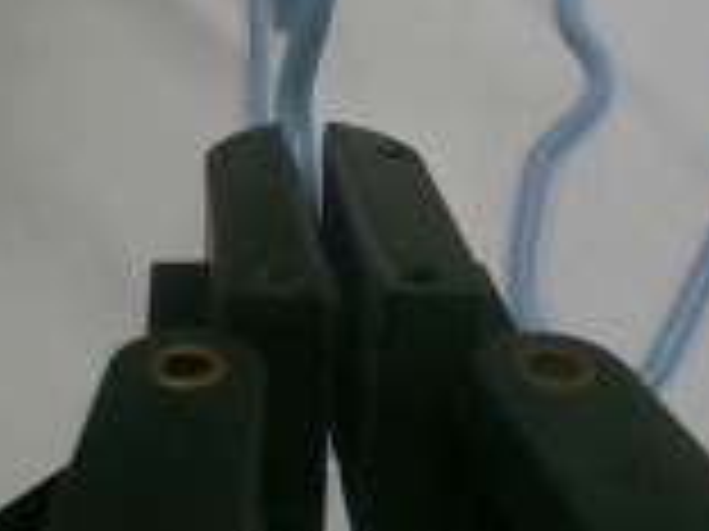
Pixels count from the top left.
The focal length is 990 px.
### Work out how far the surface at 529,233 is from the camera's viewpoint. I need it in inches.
8.5 in

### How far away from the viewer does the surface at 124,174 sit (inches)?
9.5 in

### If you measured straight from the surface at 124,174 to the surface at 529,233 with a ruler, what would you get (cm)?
9.8 cm

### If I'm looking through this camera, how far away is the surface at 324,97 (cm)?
24.0 cm

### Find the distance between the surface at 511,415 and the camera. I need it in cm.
7.0 cm

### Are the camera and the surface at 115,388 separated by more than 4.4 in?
No

